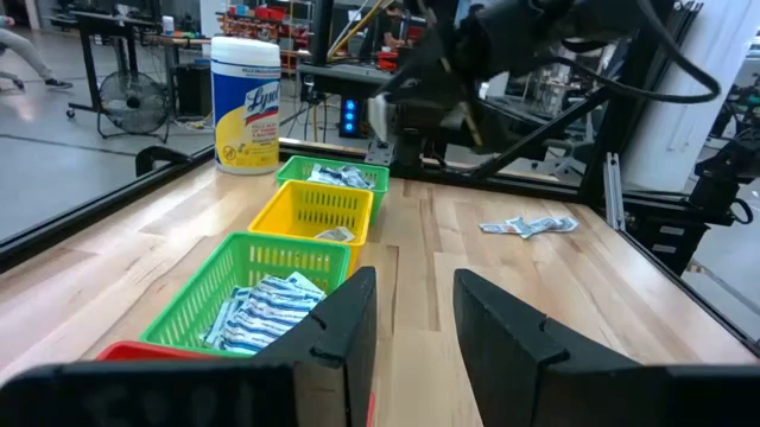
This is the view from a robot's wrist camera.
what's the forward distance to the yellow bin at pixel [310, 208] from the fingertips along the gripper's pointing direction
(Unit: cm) I'd say 38.6 centimetres.
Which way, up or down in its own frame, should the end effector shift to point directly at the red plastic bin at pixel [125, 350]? Go down.
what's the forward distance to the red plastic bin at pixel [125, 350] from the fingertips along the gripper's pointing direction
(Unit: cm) I'd say 8.8 centimetres.
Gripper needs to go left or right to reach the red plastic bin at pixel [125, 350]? Going by the photo, left.
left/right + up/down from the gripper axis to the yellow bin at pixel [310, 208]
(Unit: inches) Go 4.2 inches left and 4.2 inches down.
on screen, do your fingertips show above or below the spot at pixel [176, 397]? The fingertips appear above the spot at pixel [176, 397] in the image.
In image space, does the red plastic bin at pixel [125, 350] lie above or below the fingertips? The red plastic bin at pixel [125, 350] appears below the fingertips in the image.
